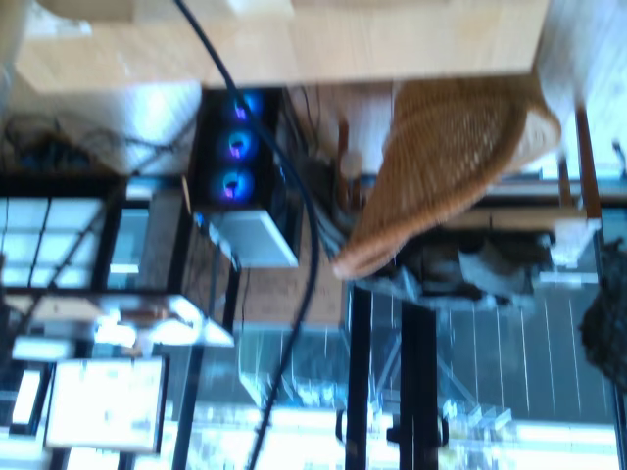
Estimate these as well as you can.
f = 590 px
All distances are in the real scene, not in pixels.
> Now find how far the point at (x=191, y=62) is from the point at (x=320, y=117). Use a full sentence.
The point at (x=191, y=62) lies at a distance from the point at (x=320, y=117) of about 108 centimetres.
> So how far away from us is the point at (x=448, y=48) in this picture? Use a full sentence.
The distance between the camera and the point at (x=448, y=48) comes out to 78 centimetres.
> How much distance separates the camera from the point at (x=616, y=453)? Tell me briefly.
The scene depth at the point at (x=616, y=453) is 269 centimetres.
> i need the depth for the point at (x=320, y=117)
Use a full sentence.
The distance between the camera and the point at (x=320, y=117) comes out to 187 centimetres.
